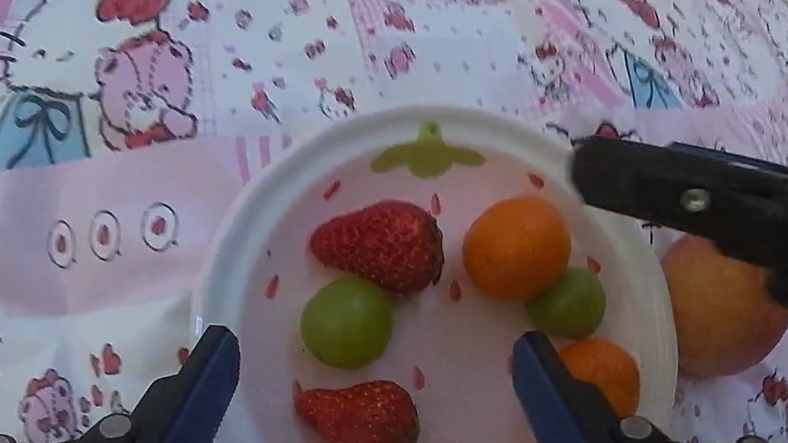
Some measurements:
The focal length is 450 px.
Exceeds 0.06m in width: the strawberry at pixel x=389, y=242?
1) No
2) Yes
1
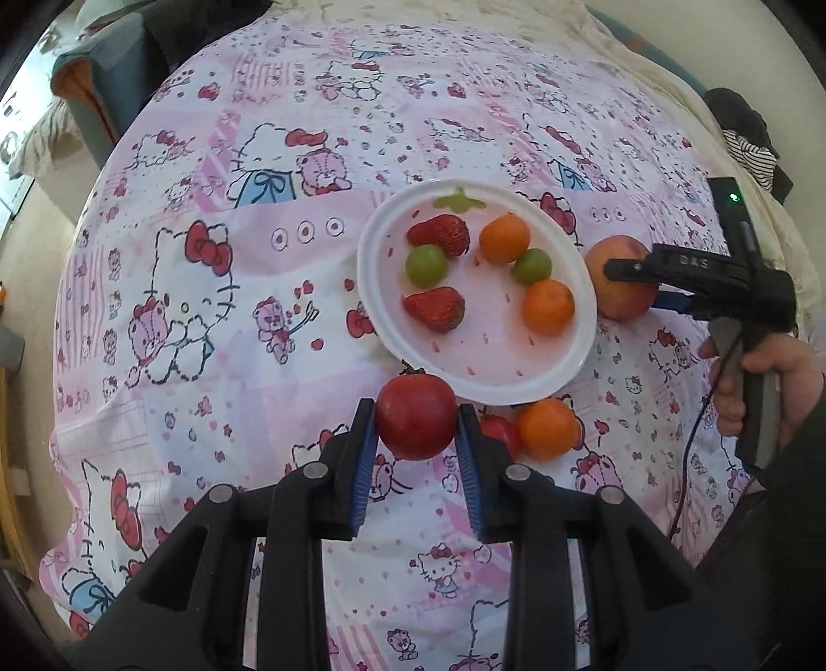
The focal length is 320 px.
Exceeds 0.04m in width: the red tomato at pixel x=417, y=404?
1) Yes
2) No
2
